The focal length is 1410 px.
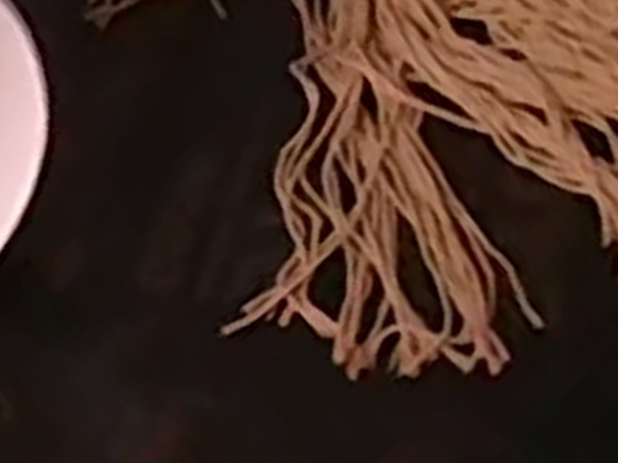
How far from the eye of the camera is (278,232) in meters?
0.49

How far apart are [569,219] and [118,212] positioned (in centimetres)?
15.7

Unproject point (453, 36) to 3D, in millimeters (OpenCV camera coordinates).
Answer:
(56, -76, 544)

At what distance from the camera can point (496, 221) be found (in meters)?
0.48

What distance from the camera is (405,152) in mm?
508

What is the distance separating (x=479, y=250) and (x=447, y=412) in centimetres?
6.6

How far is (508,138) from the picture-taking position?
51.0 centimetres

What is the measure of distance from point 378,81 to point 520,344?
0.438 ft

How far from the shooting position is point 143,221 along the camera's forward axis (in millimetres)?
497

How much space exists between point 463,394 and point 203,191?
127mm

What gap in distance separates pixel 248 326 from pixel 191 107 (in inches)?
4.39

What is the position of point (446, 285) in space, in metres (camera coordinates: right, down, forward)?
(0.045, 0.018, 0.464)

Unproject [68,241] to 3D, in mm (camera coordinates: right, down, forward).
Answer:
(-84, 3, 492)

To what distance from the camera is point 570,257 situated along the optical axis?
0.47 metres

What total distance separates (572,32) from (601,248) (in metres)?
0.11

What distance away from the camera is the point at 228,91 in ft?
1.78

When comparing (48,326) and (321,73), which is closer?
(48,326)

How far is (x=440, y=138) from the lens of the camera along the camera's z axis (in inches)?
20.19

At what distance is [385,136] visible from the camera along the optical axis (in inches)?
20.30

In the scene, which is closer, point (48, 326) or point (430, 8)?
point (48, 326)
